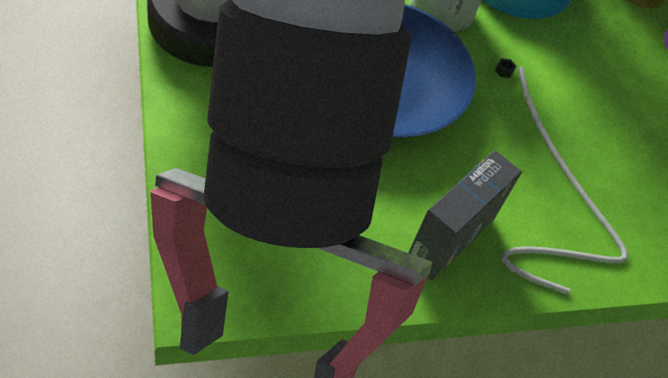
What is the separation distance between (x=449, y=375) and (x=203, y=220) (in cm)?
97.7

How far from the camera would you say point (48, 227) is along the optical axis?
1.336m

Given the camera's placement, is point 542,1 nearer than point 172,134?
No

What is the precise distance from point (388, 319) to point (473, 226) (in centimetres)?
31.4

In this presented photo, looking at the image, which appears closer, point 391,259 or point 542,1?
point 391,259

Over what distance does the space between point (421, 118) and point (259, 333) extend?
0.244 meters

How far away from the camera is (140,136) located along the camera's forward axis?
4.787ft

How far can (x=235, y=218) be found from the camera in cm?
32.8

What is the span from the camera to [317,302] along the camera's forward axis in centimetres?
63.2

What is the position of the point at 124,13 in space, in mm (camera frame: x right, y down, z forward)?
(-395, -331, 1610)

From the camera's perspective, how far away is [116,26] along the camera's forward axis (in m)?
1.589

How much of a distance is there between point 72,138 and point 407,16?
2.733ft

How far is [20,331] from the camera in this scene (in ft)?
4.055

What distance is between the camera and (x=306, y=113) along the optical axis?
0.999ft

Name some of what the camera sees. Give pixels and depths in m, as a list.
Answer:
- box [464,212]: 0.610 m

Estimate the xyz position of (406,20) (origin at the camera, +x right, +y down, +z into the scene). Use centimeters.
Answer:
(6.6, -15.4, 78.1)

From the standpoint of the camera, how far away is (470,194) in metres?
0.619

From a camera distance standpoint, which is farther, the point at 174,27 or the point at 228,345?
the point at 174,27
